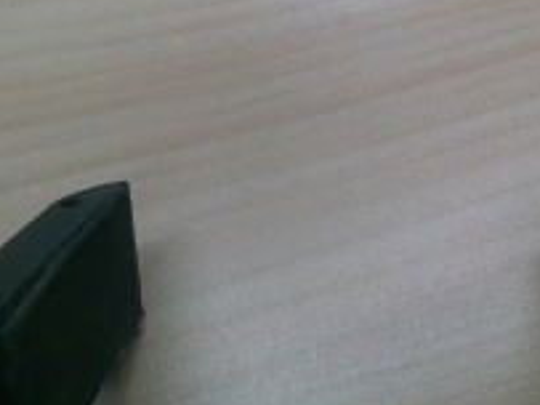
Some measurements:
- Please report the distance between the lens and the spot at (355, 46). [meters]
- approximately 0.128 m
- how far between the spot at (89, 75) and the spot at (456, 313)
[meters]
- approximately 0.091 m
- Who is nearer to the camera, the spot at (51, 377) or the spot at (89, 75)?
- the spot at (51, 377)
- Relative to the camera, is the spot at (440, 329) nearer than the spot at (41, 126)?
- yes
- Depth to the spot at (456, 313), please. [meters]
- approximately 0.100 m
